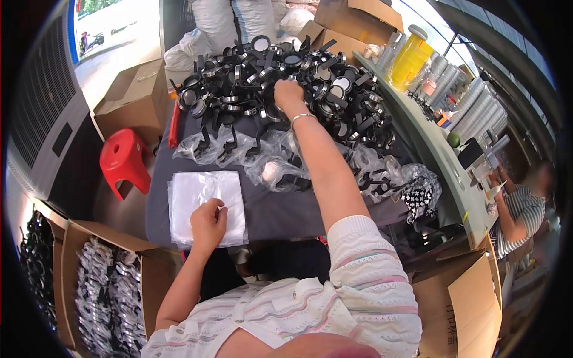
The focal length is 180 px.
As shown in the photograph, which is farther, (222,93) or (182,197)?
(222,93)

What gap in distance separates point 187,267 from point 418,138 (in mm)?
854

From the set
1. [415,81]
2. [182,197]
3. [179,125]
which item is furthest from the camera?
[415,81]

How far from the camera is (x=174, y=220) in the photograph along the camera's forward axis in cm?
35.2

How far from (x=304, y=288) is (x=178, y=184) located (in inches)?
14.55

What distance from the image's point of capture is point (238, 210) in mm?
419

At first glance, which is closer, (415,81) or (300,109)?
(300,109)

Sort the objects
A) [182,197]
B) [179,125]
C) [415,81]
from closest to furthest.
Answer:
1. [182,197]
2. [179,125]
3. [415,81]

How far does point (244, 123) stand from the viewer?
1.969 feet

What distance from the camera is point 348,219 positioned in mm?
223

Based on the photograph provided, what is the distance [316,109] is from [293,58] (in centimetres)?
20.3

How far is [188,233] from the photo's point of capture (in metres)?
0.362

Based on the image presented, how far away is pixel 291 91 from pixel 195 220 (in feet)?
1.232

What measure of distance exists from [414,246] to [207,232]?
109.6 cm

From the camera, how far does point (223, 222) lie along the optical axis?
0.366m

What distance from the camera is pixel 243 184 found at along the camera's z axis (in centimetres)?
47.0

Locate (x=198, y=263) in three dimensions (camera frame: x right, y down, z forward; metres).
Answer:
(-0.174, 0.174, 0.303)

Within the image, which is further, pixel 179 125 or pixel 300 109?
pixel 179 125

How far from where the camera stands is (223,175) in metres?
0.456

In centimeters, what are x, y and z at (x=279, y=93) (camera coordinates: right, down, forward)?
(-2.0, -20.9, 43.4)

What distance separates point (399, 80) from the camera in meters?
0.653

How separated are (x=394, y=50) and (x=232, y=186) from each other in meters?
1.029

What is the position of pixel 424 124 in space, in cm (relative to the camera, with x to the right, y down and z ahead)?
(55.9, -20.4, 57.1)
